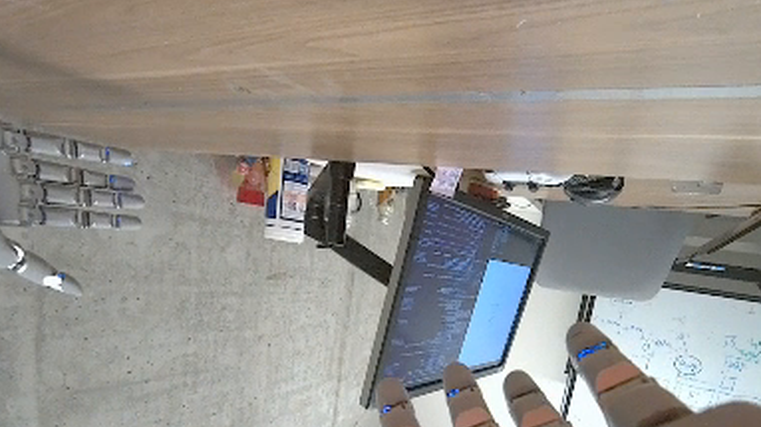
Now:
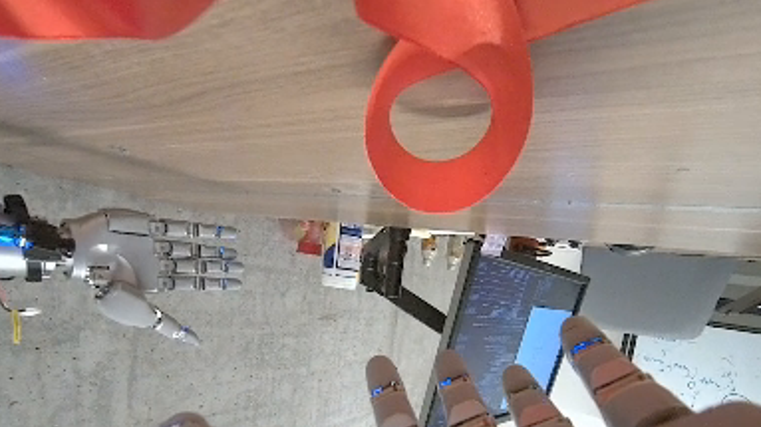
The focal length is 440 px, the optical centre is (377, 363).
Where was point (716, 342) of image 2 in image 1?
[670, 303]
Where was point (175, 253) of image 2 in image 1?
[45, 176]
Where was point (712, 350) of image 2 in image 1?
[666, 311]
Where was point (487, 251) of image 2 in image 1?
[438, 189]
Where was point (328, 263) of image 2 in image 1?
[271, 213]
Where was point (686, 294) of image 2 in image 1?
[643, 254]
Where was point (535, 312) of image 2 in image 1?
[492, 266]
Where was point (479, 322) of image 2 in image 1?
[430, 273]
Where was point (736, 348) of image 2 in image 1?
[689, 309]
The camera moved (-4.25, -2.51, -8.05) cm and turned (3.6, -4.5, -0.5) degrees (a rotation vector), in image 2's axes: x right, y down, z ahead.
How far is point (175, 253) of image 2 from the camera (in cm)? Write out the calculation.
Same point in image 1: (45, 176)
Lens distortion: small, but non-square pixels can throw off triangulation
Depth ≈ 60.1 cm
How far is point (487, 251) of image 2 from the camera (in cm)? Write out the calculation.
Same point in image 1: (438, 189)
Lens distortion: small, but non-square pixels can throw off triangulation
Depth ≈ 78.3 cm
